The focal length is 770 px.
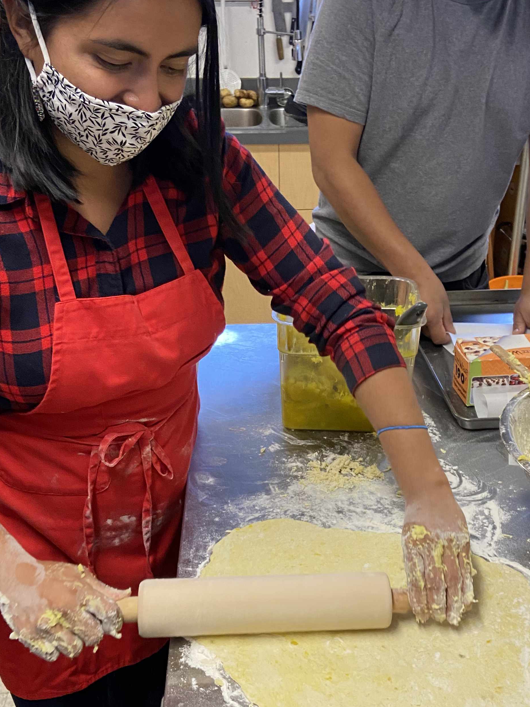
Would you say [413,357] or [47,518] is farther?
[413,357]

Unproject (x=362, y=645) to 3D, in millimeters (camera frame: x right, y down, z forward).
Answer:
(121, 364, 926)

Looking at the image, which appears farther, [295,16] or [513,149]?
[295,16]

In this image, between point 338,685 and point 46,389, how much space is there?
0.53 metres

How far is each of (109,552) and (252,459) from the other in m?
0.28

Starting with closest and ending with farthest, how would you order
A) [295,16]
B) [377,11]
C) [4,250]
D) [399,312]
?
[4,250]
[399,312]
[377,11]
[295,16]

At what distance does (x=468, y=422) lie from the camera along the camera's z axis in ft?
4.54

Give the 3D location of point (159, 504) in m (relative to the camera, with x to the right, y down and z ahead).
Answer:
(-0.17, 0.24, 1.21)

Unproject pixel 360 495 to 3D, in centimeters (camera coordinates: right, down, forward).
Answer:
(15, 23, 122)

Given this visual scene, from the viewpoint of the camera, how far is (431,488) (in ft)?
3.60

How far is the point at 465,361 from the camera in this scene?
1.39 m

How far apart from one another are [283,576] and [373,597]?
116 mm

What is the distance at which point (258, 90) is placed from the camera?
12.9 ft

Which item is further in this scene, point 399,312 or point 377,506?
point 399,312

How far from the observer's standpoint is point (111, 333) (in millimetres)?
1049

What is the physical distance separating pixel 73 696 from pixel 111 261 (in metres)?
0.67

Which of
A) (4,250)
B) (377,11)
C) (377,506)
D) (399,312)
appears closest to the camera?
(4,250)

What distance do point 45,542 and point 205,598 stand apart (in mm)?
359

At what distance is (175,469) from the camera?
1214 millimetres

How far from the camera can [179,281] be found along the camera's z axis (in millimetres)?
1124

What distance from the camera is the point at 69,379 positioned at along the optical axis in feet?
3.37

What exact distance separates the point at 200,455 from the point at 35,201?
0.52 metres

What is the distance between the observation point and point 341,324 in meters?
1.23
